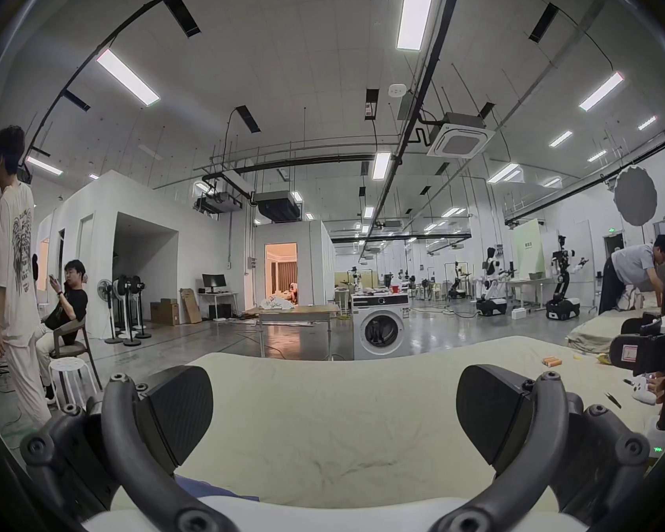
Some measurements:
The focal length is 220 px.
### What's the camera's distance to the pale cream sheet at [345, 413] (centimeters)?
Its depth is about 63.7 cm.

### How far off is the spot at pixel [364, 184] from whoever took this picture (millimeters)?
It's 9066 mm away.

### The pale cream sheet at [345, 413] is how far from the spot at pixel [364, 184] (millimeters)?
Around 9414 mm, point to point.

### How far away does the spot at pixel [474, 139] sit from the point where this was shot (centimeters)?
Around 296.4 cm.

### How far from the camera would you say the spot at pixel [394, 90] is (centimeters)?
Approximately 216.2 cm.

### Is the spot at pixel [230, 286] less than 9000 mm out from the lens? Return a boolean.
True

